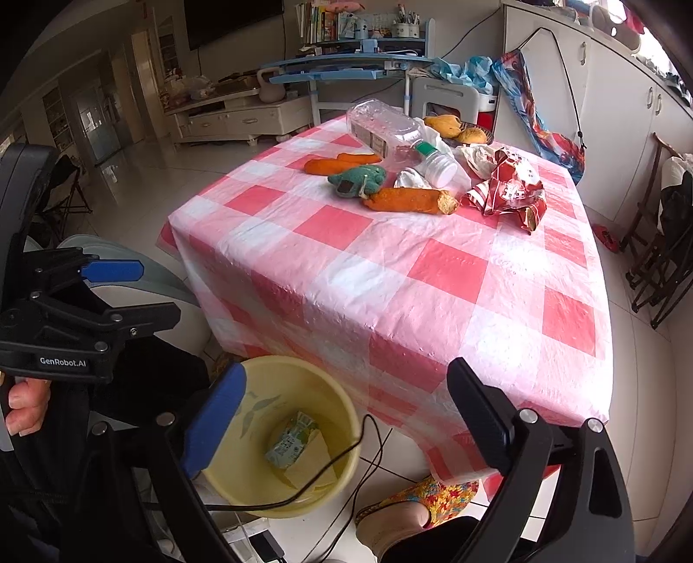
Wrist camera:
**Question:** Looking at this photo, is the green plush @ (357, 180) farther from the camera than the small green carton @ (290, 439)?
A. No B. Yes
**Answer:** A.

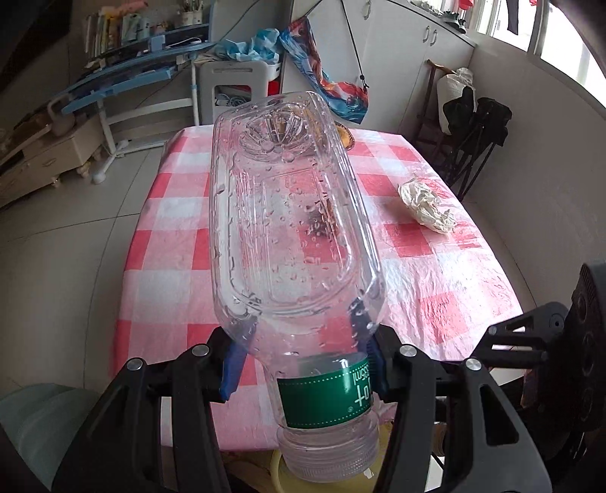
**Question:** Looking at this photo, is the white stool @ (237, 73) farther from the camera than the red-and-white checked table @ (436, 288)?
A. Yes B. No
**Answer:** A.

